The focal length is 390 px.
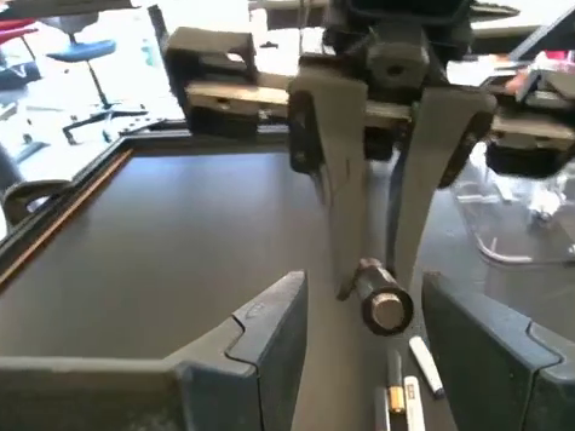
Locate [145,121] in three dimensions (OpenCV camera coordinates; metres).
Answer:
(-0.240, -0.160, 0.690)

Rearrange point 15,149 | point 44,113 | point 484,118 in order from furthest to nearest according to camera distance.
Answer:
point 44,113 > point 15,149 > point 484,118

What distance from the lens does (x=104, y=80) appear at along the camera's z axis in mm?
3354

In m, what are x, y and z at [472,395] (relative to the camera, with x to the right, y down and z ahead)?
(0.035, 0.034, 0.070)

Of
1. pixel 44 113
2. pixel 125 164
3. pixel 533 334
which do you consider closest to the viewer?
pixel 533 334

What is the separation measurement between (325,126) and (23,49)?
3.931 m

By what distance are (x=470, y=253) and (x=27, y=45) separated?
3797 mm

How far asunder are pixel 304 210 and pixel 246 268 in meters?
0.107

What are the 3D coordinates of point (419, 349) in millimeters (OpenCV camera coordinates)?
(98, 99, 282)

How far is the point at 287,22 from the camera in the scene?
0.967 meters

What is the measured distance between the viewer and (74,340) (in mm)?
345

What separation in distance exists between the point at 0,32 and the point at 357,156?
356.0 cm

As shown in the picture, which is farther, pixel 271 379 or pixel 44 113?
pixel 44 113

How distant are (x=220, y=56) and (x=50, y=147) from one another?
11.748 ft

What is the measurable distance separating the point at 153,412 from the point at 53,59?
3709 mm

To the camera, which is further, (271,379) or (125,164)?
(125,164)

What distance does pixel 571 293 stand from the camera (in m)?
0.307

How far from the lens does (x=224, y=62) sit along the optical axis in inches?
6.30

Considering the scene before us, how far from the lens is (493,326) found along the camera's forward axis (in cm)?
6.7

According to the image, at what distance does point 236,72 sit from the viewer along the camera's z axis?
6.51 inches

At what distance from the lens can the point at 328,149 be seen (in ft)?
0.480

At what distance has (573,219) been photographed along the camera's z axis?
1.026 feet

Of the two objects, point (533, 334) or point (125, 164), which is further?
point (125, 164)
